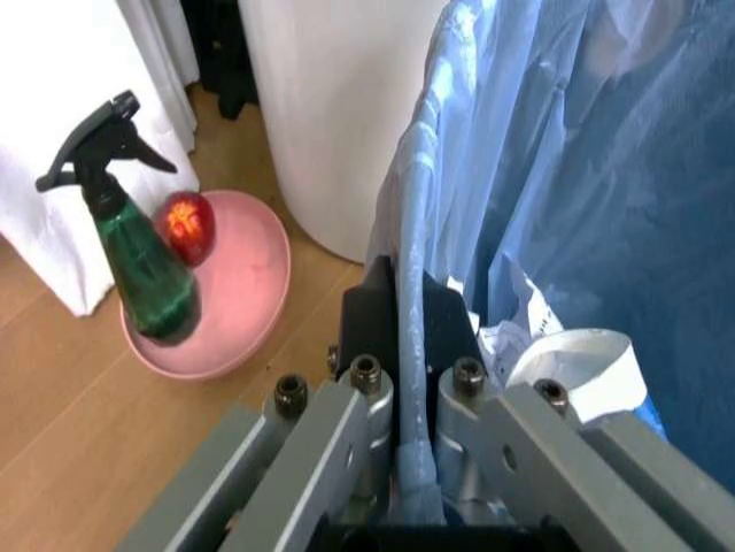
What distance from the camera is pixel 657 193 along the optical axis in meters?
0.196

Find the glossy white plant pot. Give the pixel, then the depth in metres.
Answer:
(333, 115), 0.365 metres

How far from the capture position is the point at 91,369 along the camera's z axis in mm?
440

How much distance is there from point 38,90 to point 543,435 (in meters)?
0.450

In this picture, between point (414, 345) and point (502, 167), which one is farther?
point (502, 167)

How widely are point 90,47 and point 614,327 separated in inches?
18.57

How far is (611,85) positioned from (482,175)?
0.068m

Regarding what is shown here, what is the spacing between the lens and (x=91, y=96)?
1.195 feet

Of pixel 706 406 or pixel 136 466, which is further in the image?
pixel 136 466

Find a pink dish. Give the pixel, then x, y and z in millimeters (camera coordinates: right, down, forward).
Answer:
(236,292), at (-167, 14, 477)

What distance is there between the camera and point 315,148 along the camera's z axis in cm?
40.6

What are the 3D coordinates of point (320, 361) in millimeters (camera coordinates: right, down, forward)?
(-54, 76, 452)

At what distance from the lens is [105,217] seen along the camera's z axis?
33.1cm

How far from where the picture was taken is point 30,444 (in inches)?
15.98

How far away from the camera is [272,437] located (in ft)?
0.275

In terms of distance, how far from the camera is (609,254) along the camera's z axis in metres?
0.222

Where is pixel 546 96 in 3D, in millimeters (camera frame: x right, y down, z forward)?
(93, -70, 191)

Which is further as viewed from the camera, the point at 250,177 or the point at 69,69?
the point at 250,177

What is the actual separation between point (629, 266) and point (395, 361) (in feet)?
0.635

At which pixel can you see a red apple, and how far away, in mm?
(187, 227), 437 mm
